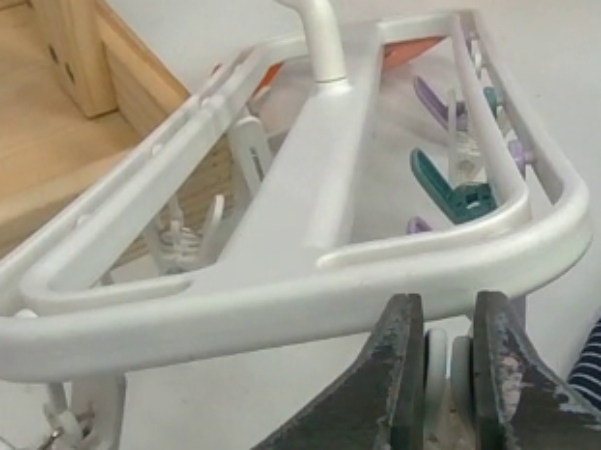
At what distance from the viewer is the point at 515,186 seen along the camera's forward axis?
0.593ft

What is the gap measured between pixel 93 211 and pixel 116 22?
0.822 feet

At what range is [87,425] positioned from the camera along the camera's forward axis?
205 millimetres

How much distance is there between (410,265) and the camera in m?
0.158

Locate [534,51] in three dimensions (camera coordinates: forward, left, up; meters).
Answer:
(0.524, -0.152, 0.113)

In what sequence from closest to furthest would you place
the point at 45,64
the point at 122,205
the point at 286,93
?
the point at 122,205 < the point at 286,93 < the point at 45,64

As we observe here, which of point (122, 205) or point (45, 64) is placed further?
point (45, 64)

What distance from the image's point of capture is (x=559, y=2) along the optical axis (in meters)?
0.561

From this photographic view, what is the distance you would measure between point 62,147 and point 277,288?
32.2 cm

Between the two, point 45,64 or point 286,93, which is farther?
point 45,64

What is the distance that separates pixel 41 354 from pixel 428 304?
0.073m

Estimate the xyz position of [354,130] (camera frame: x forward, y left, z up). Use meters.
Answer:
(0.243, -0.016, 0.027)

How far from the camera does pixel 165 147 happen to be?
0.257 meters

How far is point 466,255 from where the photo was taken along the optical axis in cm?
15.7

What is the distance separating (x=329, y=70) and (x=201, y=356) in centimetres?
15.0

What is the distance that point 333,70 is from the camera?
11.47 inches

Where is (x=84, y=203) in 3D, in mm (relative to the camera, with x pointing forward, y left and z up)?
(221, 52, 5)

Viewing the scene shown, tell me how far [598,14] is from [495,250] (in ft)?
1.496

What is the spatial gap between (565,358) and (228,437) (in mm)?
149

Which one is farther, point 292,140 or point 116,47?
point 116,47

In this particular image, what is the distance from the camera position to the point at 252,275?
0.166 m

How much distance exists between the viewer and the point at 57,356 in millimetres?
169

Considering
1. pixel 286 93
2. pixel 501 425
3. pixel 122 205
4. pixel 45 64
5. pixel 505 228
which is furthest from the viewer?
pixel 45 64
